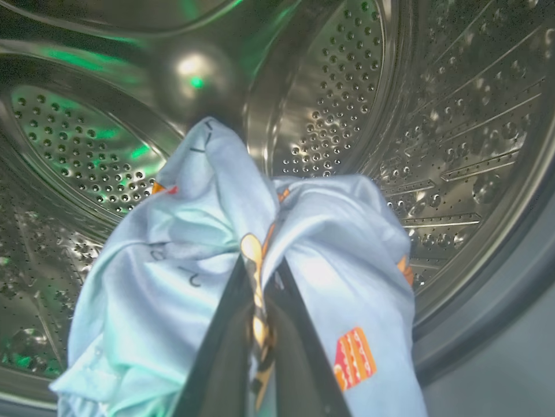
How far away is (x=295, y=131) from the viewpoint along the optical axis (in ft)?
1.194

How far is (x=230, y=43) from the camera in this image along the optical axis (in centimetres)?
27.7

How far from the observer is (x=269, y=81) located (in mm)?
317

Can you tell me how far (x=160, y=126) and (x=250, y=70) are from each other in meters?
0.120

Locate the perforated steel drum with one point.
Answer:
[73,144]

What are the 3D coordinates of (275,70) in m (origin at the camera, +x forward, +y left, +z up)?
(0.311, 0.003, 0.153)

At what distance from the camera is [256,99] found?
0.324m

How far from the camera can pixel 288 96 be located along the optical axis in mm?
339

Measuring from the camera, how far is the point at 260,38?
11.04 inches

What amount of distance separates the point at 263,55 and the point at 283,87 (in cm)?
4.7

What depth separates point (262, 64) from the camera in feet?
0.984

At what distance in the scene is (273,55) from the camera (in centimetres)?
29.9

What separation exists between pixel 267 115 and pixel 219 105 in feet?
0.201

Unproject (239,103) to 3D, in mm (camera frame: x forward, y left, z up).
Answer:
(315, 43, 118)

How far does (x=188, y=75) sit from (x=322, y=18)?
153 mm
